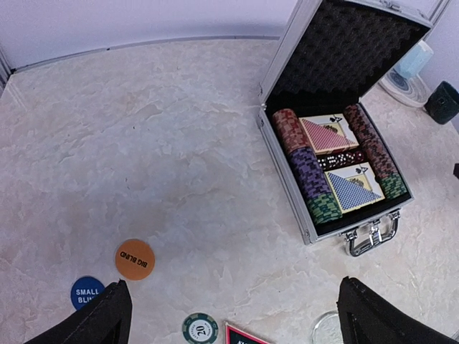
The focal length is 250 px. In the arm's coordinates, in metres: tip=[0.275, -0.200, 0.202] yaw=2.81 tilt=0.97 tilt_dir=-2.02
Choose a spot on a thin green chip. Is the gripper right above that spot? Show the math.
Thin green chip: at (199, 327)
Going straight down, the gripper lands at: (204, 299)
Error right in the image: about -0.006 m
Error up in the image: about -0.034 m
Image right, in the arm's axes = (cos(yaw), sin(yaw)) = (cos(2.81), sin(2.81)) = (-0.946, 0.326)
Image up, in the arm's axes = (-sin(yaw), cos(yaw)) = (-0.326, -0.946)
Move = error right * image right + error up * image up = -0.006 * (-0.946, 0.326) + (-0.034) * (-0.326, -0.946) = (0.017, 0.030) m
Goal = tip + move = (0.275, -0.200) + (0.017, 0.030) = (0.292, -0.170) m
Distance to move = sqrt(0.017^2 + 0.030^2) = 0.034 m
Lined up (within 0.02 m)? 0.034 >= 0.02, so no
